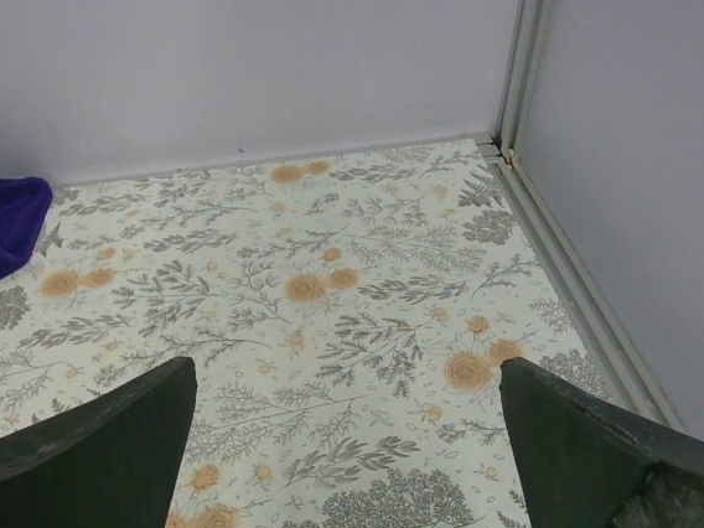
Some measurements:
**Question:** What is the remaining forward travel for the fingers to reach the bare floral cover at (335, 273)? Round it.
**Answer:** about 30 centimeters

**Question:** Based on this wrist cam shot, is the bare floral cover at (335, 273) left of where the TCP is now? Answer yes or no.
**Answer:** yes

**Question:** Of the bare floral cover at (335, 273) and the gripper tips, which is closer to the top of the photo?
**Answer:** the bare floral cover at (335, 273)

